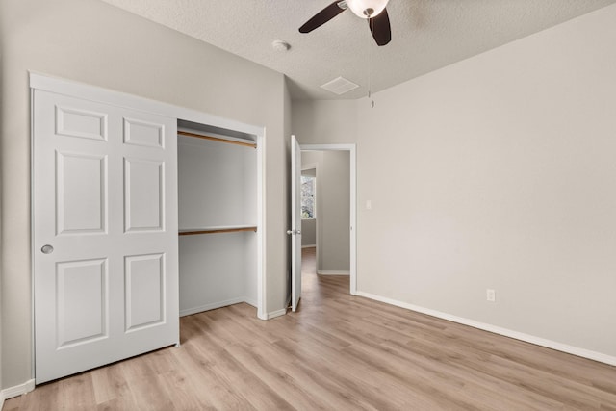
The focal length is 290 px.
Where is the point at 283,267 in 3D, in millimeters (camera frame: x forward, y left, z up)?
(3324, 283, -710)

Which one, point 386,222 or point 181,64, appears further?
point 386,222

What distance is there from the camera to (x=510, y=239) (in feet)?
8.96

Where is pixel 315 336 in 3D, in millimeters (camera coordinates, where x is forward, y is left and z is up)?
(2701, -68, -1225)

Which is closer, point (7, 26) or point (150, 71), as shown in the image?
point (7, 26)

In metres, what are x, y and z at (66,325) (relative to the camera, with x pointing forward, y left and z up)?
(1.98, 1.66, -0.83)

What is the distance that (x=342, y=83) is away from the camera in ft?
11.5

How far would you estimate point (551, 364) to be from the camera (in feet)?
7.30

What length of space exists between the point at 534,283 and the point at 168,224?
3.27 metres

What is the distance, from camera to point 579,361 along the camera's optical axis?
2.28 m

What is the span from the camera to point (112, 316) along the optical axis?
2.17 m

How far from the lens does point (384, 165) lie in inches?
148

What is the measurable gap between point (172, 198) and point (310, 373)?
70.2 inches

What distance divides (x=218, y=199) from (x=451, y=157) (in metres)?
2.72

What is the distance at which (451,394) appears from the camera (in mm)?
1853

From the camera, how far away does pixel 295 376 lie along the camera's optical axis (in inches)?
80.3

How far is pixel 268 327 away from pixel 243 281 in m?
0.94

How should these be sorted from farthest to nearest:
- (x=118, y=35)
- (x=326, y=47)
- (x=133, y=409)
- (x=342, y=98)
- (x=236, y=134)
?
(x=342, y=98) > (x=236, y=134) > (x=326, y=47) > (x=118, y=35) > (x=133, y=409)

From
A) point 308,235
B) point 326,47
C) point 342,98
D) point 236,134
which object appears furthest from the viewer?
point 308,235

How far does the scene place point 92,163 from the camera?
209cm

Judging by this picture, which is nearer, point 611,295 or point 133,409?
point 133,409

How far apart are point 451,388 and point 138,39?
3429 mm

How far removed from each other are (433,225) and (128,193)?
304 cm
